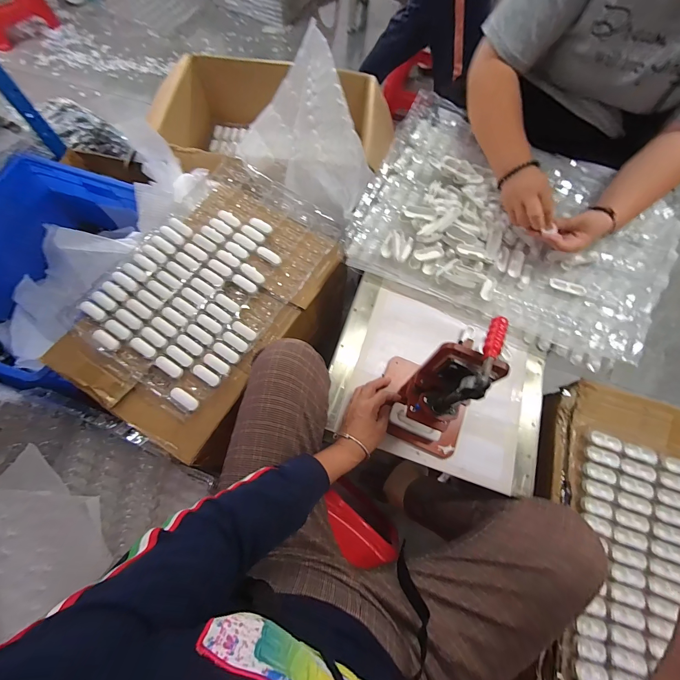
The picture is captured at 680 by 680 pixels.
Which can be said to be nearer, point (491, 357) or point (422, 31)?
point (491, 357)

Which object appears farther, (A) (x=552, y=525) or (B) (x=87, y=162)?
(B) (x=87, y=162)

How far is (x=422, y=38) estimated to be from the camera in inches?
43.63

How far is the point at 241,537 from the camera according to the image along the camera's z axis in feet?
1.091

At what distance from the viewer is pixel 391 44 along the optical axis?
1.193m

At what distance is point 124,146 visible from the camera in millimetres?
1219

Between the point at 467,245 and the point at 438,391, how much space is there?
0.356 m

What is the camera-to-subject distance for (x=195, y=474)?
823mm

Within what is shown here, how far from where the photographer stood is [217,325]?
2.332 feet

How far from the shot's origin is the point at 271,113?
0.870 m

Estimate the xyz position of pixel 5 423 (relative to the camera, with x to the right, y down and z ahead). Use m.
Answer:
(-0.710, 0.177, 0.673)

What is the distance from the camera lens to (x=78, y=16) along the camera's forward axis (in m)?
1.759

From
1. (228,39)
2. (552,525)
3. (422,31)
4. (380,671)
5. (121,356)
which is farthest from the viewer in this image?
(228,39)

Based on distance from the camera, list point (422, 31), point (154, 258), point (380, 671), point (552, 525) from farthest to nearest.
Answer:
point (422, 31)
point (154, 258)
point (552, 525)
point (380, 671)

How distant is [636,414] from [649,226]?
0.389 meters

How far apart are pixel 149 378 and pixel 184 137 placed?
0.885m

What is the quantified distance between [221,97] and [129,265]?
881 mm

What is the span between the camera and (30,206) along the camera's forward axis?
102.8cm

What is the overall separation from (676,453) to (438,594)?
0.588 m

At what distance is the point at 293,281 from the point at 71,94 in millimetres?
1740

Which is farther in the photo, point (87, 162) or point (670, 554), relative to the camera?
point (87, 162)

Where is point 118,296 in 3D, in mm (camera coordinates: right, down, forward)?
(-500, -98, 716)

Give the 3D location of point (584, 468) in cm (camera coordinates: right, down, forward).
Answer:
(46.7, 24.5, 60.6)
